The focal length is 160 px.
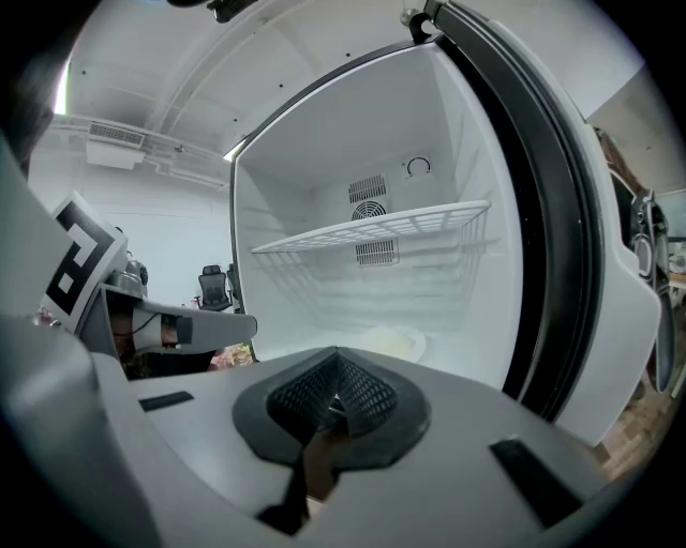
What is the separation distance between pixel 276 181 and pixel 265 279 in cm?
23.0

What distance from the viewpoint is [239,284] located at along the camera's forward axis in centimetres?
27.8

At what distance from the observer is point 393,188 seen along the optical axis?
1.032 ft

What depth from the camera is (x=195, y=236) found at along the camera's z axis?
2615mm

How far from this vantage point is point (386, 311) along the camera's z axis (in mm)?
354

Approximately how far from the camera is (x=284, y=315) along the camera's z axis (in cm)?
34.7

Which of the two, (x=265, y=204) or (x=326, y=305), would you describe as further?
(x=326, y=305)

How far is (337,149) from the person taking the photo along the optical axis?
0.895 ft

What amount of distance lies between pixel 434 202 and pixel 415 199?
0.039 m

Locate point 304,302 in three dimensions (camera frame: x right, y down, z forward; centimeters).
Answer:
(-9.5, 8.0, 40.4)

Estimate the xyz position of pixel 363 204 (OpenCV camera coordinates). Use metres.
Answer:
(0.049, -0.151, 0.352)

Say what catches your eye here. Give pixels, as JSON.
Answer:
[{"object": "wire shelf", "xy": [375, 231]}]

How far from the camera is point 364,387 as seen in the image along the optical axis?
0.076 metres

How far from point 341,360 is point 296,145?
337 millimetres

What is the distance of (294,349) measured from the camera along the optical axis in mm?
298

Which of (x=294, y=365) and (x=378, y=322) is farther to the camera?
(x=378, y=322)

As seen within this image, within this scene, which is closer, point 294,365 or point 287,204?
point 294,365

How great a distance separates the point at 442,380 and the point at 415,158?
0.375 metres
